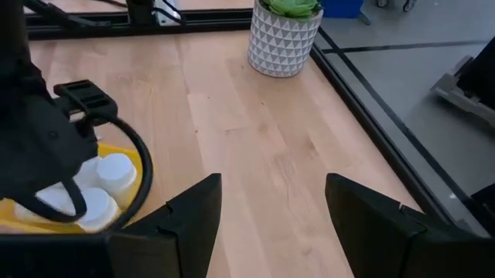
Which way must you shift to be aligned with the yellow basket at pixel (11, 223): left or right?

Left, no doubt.

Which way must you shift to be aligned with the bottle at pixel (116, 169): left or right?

Left, no doubt.

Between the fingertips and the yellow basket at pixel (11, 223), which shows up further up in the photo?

The fingertips are further up in the photo.

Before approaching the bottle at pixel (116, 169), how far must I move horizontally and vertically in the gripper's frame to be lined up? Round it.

The sideways and vertical offset from the gripper's axis to the bottle at pixel (116, 169) is 0.15 meters left and 0.07 meters down.

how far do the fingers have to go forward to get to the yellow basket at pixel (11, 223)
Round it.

The yellow basket at pixel (11, 223) is 0.14 meters ahead.

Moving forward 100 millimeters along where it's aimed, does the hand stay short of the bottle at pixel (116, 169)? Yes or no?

Yes

